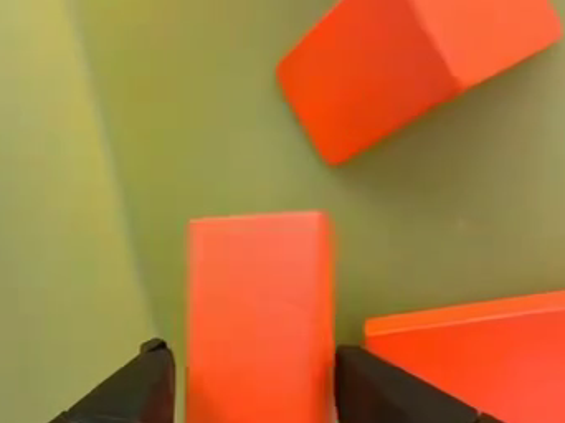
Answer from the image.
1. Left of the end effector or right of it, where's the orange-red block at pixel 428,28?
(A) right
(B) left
A
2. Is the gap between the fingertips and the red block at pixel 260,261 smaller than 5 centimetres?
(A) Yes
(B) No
A
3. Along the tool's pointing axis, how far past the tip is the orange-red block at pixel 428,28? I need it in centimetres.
1.3 centimetres
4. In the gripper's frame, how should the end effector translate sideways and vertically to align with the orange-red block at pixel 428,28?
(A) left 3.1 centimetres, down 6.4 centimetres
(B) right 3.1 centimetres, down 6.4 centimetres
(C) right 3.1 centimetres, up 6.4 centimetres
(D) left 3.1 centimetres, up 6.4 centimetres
C
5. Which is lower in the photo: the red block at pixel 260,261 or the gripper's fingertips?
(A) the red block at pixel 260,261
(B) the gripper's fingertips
B
